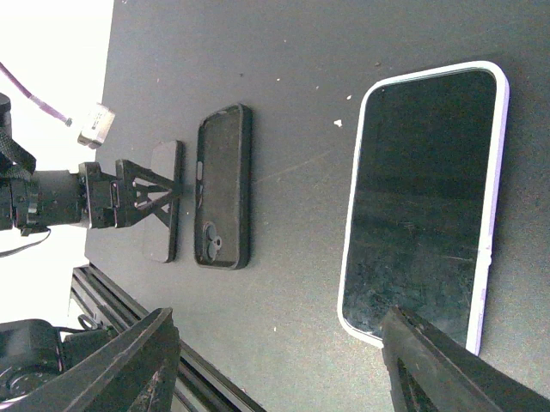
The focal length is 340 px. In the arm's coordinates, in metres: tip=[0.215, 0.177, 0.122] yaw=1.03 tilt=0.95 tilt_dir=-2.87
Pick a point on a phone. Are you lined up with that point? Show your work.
Phone: pixel (418, 240)
Spot straight below the gripper: (430, 293)
Error right in the picture: about -0.004 m
Error up in the picture: about 0.026 m
Picture right, in the arm's axes = (cos(yaw), sin(yaw)) = (cos(1.03), sin(1.03)) = (0.515, 0.857)
Picture up, in the arm's axes = (-sin(yaw), cos(yaw)) = (-0.857, 0.515)
Move = error right * picture right + error up * picture up = -0.004 * (0.515, 0.857) + 0.026 * (-0.857, 0.515) = (-0.024, 0.010) m
New position = tip + move = (0.215, 0.177) + (-0.024, 0.010) = (0.191, 0.187) m
Distance to move = sqrt((-0.024)^2 + 0.010^2) = 0.026 m
Lined up (within 0.02 m)? 0.026 >= 0.02, so no
